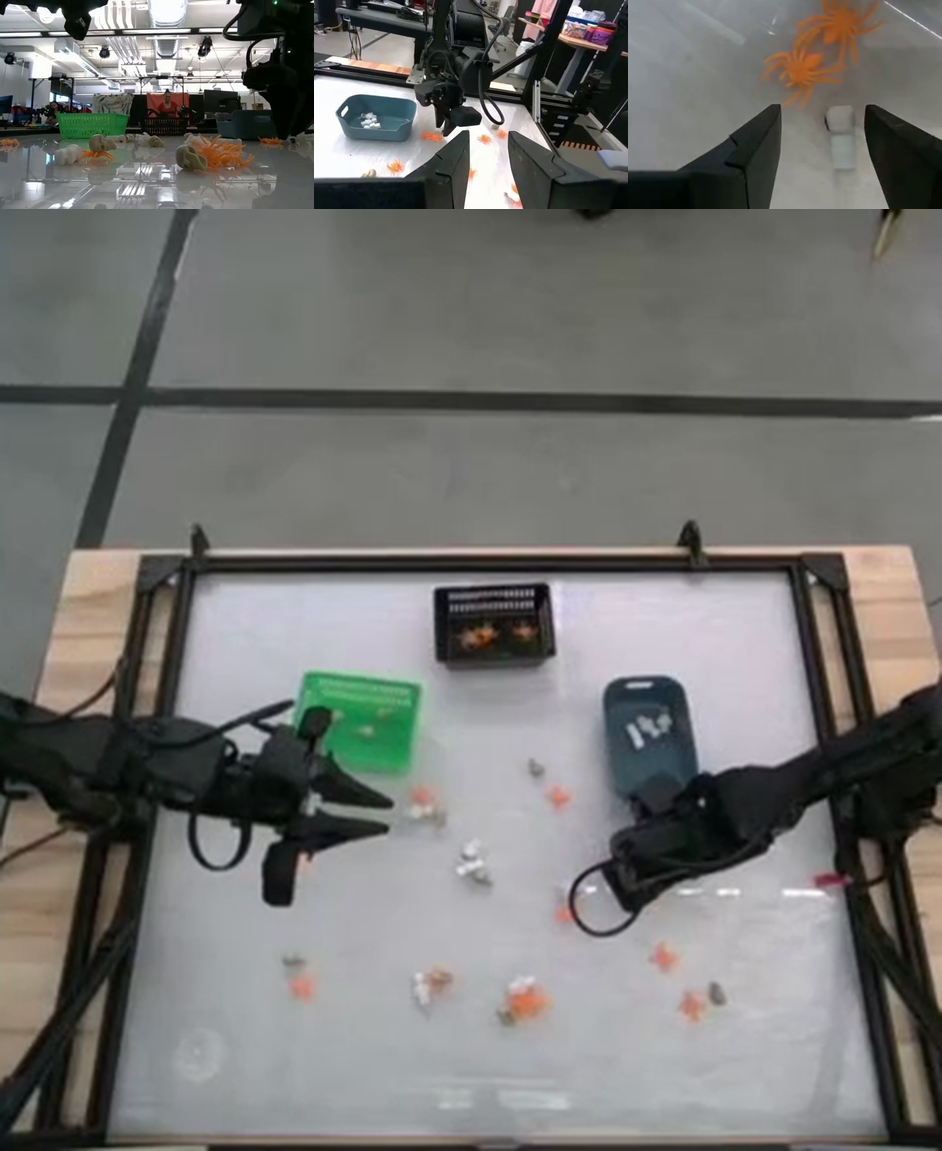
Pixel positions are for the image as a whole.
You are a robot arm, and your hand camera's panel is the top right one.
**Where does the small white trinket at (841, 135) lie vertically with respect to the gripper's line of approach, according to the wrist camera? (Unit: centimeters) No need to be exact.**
1 cm down

